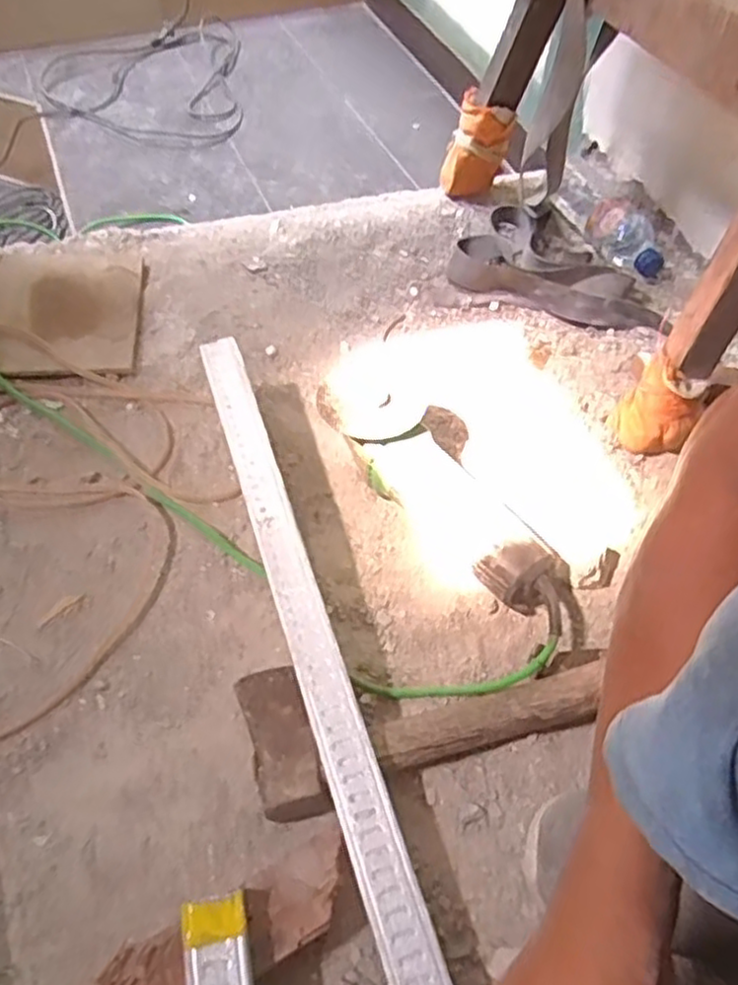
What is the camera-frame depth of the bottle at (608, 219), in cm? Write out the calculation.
Edges: (569, 171), (659, 277)
True size parallel to the image plane ≈ 18.5 cm
Size in pixels = √((659 - 569)² + (277 - 171)²) = 139 px
Focal length ≈ 720 px
Distance = focal length × true size / size in pixels = 720 × 18.5 / 139 = 95.8 cm
